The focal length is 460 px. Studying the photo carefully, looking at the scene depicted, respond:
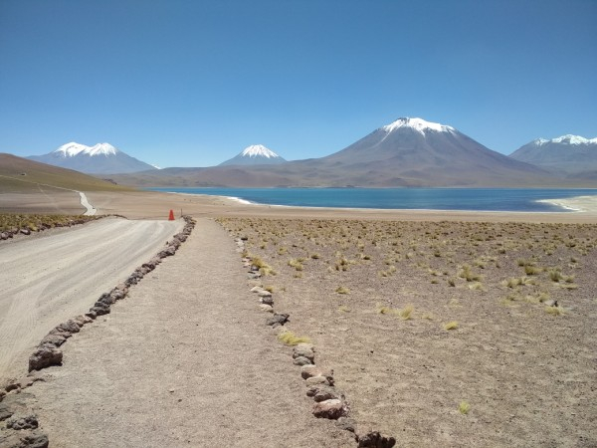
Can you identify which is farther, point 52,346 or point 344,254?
point 344,254

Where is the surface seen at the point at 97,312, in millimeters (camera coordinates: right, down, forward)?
(-4029, 1761, 9258)

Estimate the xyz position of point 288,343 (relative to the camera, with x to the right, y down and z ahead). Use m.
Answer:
(-0.18, 2.07, 8.00)

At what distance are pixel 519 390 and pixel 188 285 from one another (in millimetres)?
8760

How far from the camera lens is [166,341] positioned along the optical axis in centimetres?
790

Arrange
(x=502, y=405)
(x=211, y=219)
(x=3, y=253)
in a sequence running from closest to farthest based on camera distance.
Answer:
1. (x=502, y=405)
2. (x=3, y=253)
3. (x=211, y=219)

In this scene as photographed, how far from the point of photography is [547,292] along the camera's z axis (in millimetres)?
13180

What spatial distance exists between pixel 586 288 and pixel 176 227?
24.6 metres

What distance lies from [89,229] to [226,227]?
941cm

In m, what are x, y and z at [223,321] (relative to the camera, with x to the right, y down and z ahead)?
(-1.51, 1.94, 9.28)

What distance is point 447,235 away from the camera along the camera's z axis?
95.6ft

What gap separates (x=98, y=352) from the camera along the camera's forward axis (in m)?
7.25

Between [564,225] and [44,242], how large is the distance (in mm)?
36264

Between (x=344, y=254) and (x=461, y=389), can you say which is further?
(x=344, y=254)

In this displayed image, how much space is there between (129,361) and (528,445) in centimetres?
539

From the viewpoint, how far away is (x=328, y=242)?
82.1 feet

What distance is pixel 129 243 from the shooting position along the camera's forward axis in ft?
71.0

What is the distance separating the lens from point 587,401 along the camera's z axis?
245 inches

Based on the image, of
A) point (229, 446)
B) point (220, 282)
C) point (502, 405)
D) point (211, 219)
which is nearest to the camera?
point (229, 446)

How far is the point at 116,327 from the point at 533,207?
83178 millimetres

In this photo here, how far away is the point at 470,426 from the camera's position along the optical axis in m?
5.43

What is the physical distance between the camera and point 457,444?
505 cm
